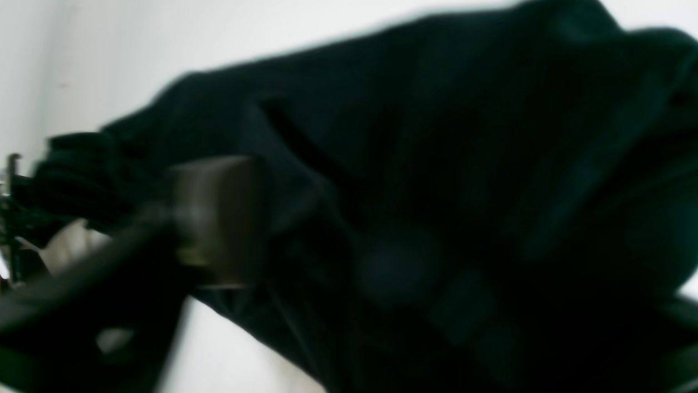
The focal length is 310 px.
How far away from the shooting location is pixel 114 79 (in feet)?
1.129

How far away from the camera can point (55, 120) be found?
1.765 feet

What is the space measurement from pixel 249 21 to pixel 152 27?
6.13 inches

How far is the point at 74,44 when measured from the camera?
0.461m

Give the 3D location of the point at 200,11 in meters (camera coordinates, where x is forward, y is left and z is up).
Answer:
(0.229, 0.112, 0.140)

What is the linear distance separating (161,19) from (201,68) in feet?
0.297

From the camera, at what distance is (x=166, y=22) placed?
0.262 m

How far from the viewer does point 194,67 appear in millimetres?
234

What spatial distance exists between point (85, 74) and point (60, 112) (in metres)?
0.161

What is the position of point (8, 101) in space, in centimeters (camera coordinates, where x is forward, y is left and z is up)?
(64.9, 74.3, 20.7)

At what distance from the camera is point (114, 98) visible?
34.4cm

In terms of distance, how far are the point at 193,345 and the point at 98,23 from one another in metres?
0.421

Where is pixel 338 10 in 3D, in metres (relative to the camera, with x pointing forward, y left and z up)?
(0.151, 0.005, 0.092)

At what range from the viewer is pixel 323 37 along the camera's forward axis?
0.144 metres

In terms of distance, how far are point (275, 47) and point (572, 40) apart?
144 mm

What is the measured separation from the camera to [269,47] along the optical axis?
0.179m

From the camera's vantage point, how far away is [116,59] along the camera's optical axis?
34.1cm
